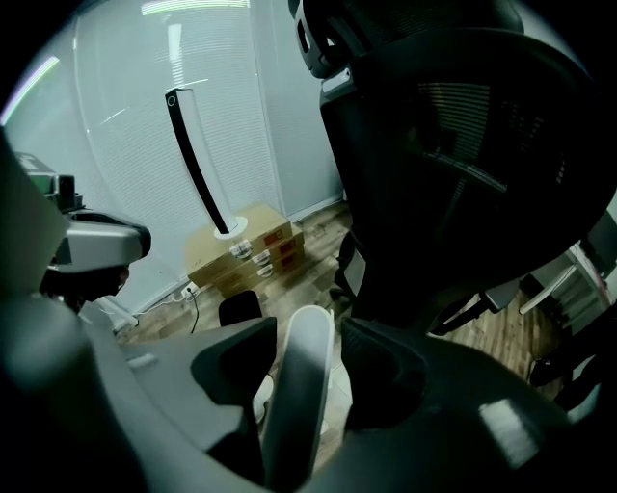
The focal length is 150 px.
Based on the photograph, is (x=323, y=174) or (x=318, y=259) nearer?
(x=318, y=259)

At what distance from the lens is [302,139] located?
1.139m

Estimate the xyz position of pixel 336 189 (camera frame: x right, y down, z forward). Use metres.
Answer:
(0.385, -0.776, 1.797)

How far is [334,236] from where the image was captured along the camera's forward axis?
4.578 ft

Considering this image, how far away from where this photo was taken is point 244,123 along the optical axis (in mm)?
798

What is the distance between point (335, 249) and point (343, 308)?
53.5cm

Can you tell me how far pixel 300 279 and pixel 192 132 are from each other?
1103 mm

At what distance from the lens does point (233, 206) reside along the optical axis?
3.596 ft

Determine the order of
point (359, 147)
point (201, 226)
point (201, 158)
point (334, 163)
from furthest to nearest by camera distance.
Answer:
1. point (334, 163)
2. point (201, 226)
3. point (201, 158)
4. point (359, 147)

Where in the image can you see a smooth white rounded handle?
[297, 395]

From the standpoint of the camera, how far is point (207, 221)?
3.310 feet

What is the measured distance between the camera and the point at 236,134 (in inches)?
31.99

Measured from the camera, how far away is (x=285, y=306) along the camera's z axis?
0.934 metres

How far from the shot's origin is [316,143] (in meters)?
1.257

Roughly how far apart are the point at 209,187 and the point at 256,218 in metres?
0.393

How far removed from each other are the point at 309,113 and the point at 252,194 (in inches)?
35.64

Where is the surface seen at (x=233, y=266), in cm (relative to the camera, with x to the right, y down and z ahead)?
(-45.5, 10.9, 84.4)

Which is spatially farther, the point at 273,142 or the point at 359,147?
the point at 273,142
